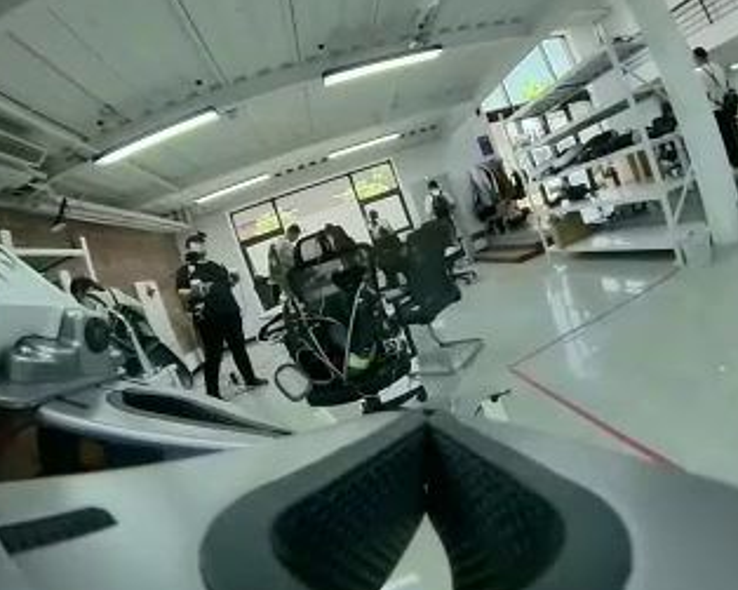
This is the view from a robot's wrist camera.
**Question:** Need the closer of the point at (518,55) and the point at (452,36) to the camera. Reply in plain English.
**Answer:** The point at (452,36), I think.

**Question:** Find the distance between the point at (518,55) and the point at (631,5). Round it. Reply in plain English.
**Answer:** Just about 1.9 m.

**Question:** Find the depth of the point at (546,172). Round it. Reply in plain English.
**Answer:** It's about 3.5 m away.

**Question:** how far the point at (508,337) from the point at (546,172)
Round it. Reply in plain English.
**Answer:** Around 2.2 m, point to point.

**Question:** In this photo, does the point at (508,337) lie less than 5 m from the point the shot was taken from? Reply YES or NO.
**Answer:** YES.

